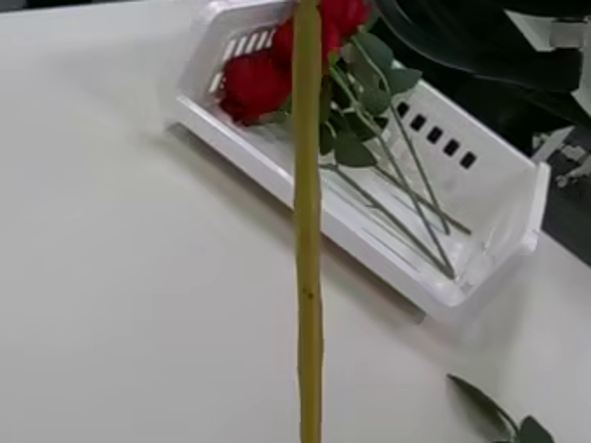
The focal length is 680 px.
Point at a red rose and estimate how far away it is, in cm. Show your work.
Position in the image: (254, 85)
Edges: (246, 56), (262, 114)
Apparent size = √((262 - 246)² + (114 - 56)²) = 60 px
Actual size ≈ 6.2 cm
Distance = focal length × actual size / apparent size = 680 × 6.2 / 60 = 70.3 cm
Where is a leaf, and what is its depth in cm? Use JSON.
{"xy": [536, 440], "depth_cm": 56.6}
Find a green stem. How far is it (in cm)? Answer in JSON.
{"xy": [355, 44], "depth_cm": 76.7}
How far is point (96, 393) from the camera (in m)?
0.394
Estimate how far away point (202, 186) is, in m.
0.609
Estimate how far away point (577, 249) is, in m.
3.242
